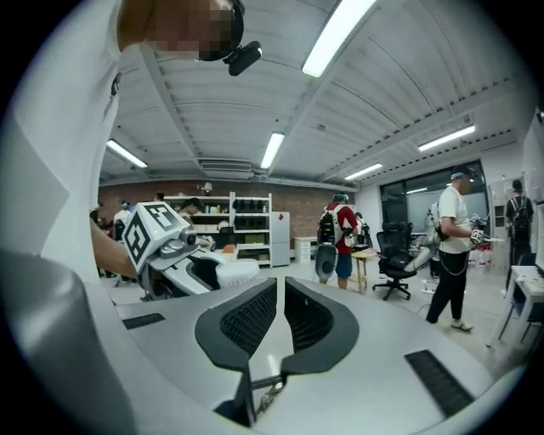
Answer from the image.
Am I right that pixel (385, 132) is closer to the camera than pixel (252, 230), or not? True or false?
true

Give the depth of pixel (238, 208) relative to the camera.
3.24 meters

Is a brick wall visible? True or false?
true

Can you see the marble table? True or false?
false

